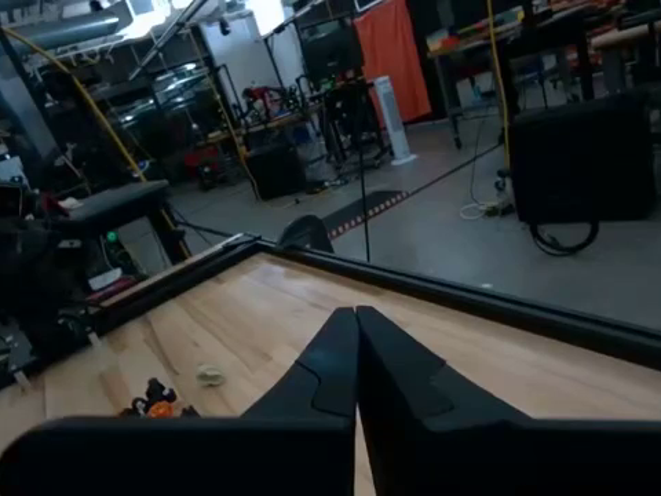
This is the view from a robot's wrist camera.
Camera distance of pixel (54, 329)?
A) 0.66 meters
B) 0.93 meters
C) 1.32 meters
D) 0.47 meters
A) 0.66 meters
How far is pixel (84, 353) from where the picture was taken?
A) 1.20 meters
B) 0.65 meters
B) 0.65 meters
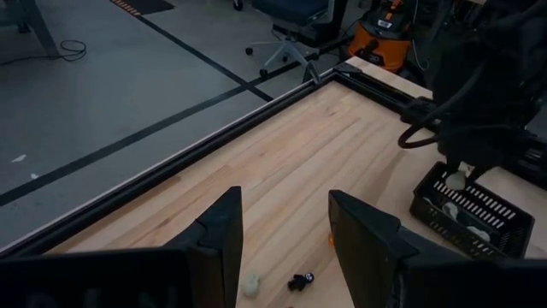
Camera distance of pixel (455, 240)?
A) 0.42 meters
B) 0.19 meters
A) 0.42 meters
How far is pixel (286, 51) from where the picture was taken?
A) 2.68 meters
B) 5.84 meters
A) 2.68 meters
